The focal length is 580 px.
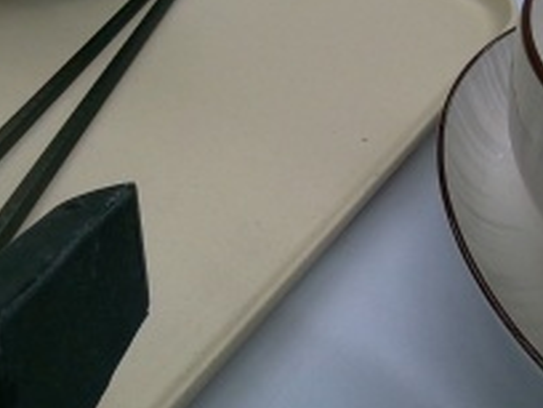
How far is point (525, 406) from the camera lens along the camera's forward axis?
0.447 ft

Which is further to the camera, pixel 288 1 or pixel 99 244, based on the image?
pixel 288 1

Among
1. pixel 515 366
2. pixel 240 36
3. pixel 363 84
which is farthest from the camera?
pixel 240 36

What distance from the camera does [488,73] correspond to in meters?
0.174

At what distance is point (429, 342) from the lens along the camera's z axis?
0.150 m

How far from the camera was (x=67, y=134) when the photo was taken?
205 mm

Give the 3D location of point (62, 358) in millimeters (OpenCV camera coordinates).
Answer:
(-25, 18, 74)

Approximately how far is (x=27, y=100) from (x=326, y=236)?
0.415ft

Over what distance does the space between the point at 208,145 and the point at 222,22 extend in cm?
7.3

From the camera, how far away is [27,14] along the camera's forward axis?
258 millimetres

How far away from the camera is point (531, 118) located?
0.116m

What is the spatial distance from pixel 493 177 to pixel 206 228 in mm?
86

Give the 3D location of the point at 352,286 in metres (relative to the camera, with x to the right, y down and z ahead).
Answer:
(0.023, 0.023, 0.162)

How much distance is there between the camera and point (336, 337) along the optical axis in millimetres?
153

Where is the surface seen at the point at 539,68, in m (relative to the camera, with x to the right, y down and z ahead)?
(0.054, -0.027, 0.109)

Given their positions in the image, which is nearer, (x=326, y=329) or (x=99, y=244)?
(x=99, y=244)

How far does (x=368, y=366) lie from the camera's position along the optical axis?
14.7cm

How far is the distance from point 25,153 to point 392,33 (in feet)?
0.474

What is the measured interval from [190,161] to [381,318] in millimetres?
81

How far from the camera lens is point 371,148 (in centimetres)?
19.1

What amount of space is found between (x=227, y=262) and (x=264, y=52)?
99mm

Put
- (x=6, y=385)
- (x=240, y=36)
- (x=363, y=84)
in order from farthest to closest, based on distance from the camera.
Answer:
(x=240, y=36) > (x=363, y=84) > (x=6, y=385)

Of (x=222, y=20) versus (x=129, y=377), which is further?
(x=222, y=20)
